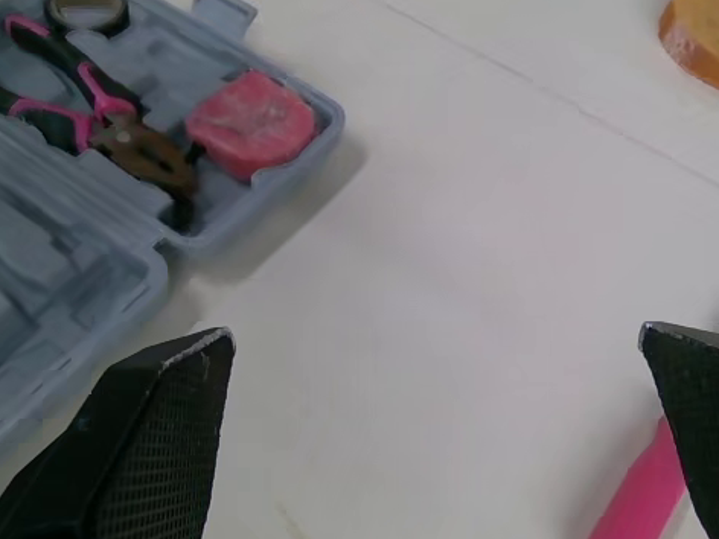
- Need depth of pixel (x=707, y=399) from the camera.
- 0.079 m
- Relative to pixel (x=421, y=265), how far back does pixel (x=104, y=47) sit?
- 0.051 m
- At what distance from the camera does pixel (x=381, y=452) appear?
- 0.242 m
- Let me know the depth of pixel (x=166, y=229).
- 0.273 m
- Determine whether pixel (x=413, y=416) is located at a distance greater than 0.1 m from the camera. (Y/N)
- Y
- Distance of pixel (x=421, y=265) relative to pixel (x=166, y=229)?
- 0.119 m
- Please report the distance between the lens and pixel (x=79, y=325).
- 0.253 m
